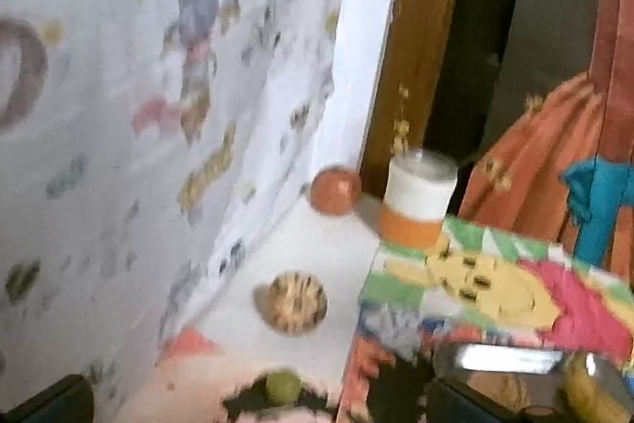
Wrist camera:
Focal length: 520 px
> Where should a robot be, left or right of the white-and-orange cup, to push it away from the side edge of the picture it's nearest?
right
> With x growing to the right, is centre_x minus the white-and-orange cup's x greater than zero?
no
